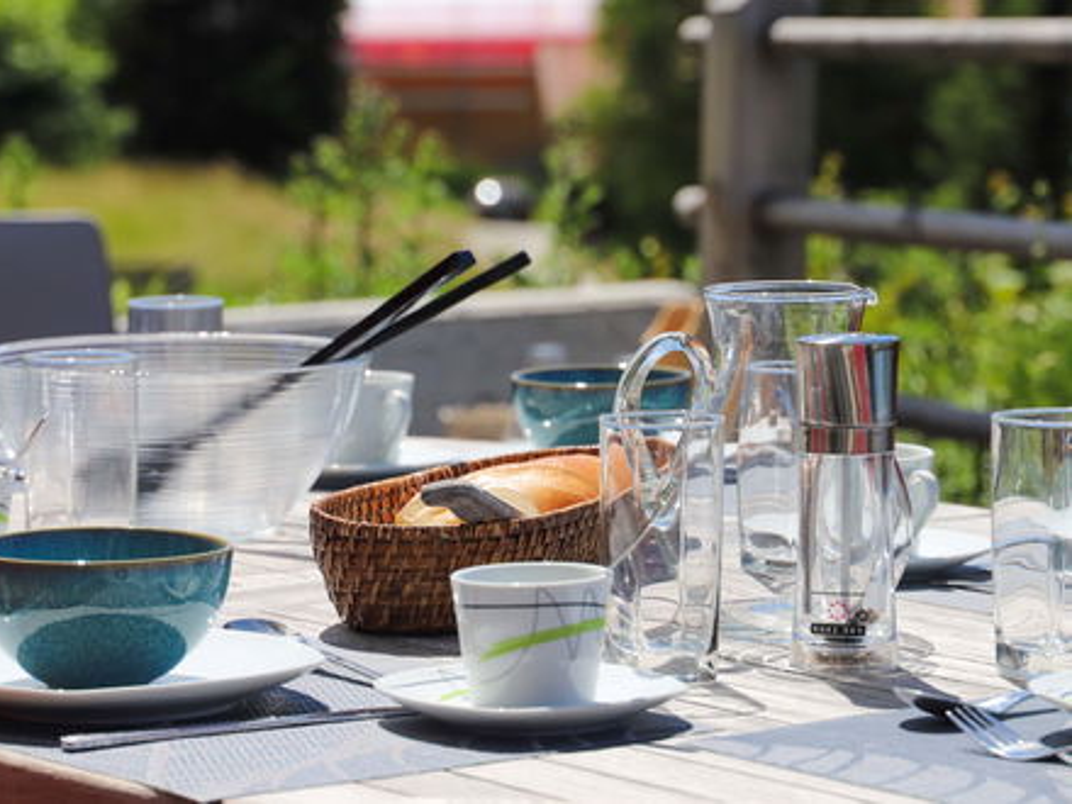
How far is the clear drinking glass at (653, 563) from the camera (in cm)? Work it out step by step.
Edges: (660, 411), (660, 672)
Real span across the line of sight ≈ 14.1 cm
Span in the image = 672 - 411 = 261 px
Focal length ≈ 3480 px
Depth = focal length · real span / span in the image = 3480 · 14.1 / 261 = 188.0 cm
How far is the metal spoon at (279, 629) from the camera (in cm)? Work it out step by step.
Edges: (235, 618), (378, 679)
Real span across the line of sight ≈ 8.9 cm
Span in the image = √((378 - 235)² + (679 - 618)²) = 155 px
Depth = focal length · real span / span in the image = 3480 · 8.9 / 155 = 199.8 cm
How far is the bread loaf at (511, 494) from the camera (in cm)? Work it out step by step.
Edges: (396, 515), (601, 477)
Real span across the line of sight ≈ 12.5 cm
Span in the image = √((601 - 396)² + (515 - 477)²) = 208 px
Depth = focal length · real span / span in the image = 3480 · 12.5 / 208 = 209.1 cm
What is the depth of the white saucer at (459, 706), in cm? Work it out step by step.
Edges: (374, 688), (682, 692)
Real span across the line of sight ≈ 15.6 cm
Span in the image = √((682 - 374)² + (692 - 688)²) = 308 px
Depth = focal length · real span / span in the image = 3480 · 15.6 / 308 = 176.3 cm
